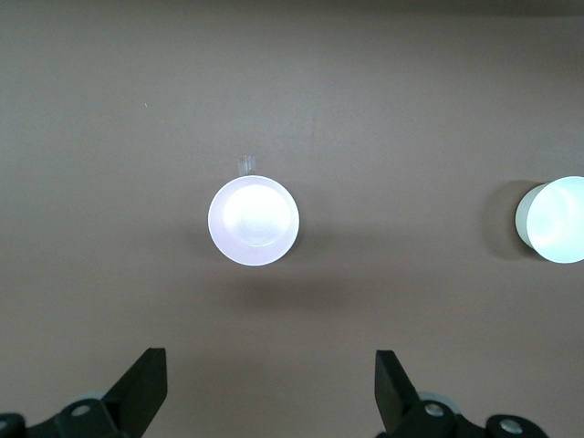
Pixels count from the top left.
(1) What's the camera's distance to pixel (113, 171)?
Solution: roughly 19in
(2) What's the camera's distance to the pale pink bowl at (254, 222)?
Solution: roughly 20in
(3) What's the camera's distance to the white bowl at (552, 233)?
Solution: roughly 20in
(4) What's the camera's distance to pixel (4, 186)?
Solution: roughly 19in
